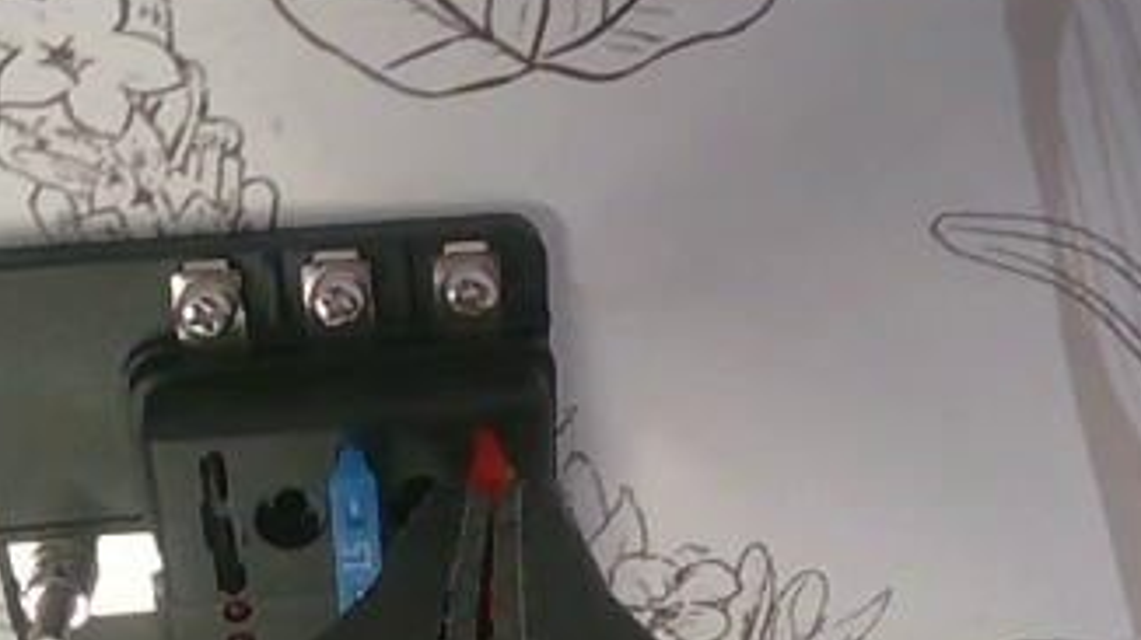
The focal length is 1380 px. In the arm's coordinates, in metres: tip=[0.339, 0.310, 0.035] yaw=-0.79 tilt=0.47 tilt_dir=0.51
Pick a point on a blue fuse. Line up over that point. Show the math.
Blue fuse: at (358, 515)
Where the gripper would land: (441, 455)
Offset right in the image ≈ -0.010 m
Offset up in the image ≈ -0.004 m
Image right, in the arm's axes = (cos(yaw), sin(yaw)) = (cos(-0.79), sin(-0.79)) = (0.704, -0.710)
Image up, in the arm's axes = (-sin(yaw), cos(yaw)) = (0.710, 0.704)
Move = offset right * image right + offset up * image up = -0.010 * (0.704, -0.710) + (-0.004) * (0.710, 0.704) = (-0.010, 0.004) m
Goal = tip + move = (0.339, 0.310) + (-0.010, 0.004) = (0.329, 0.314) m
Length of the move = sqrt((-0.010)^2 + 0.004^2) = 0.011 m
Already lined up (within 0.02 m)? 0.011 < 0.02, so yes
